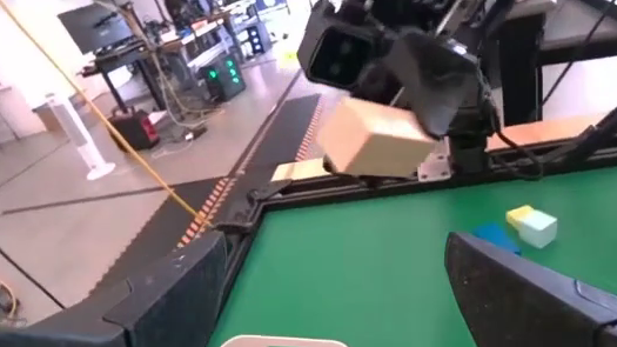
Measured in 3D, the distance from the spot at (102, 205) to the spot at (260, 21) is 3.16 meters.
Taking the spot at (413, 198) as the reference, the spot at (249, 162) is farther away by 2.34 meters.
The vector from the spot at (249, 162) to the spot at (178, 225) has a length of 0.76 meters.
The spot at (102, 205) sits 3.09 meters from the camera.
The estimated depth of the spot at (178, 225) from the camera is 2.46 meters.
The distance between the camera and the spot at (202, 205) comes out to 2.60 meters.
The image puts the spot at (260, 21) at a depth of 5.04 meters.
